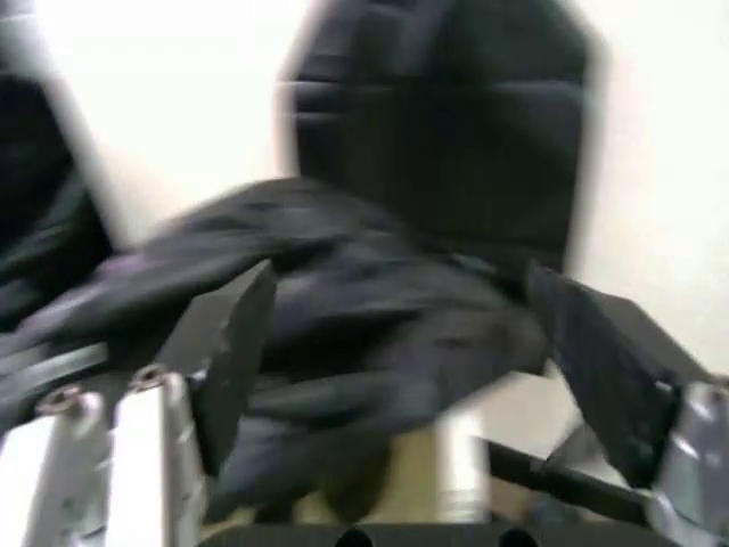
As for the spot at pixel <142, 112> and the spot at pixel <671, 27>, the farther away is the spot at pixel <142, 112>.
The distance from the camera to the spot at pixel <283, 74> is 42.4 cm.
The spot at pixel <63, 178> lies at roughly 63.4 cm from the camera.
Compared with the spot at pixel <633, 185>, the spot at pixel <50, 251> is farther from the lens by 30.0 cm.
The spot at pixel <639, 89> appears at a camera distance of 29.2 cm.
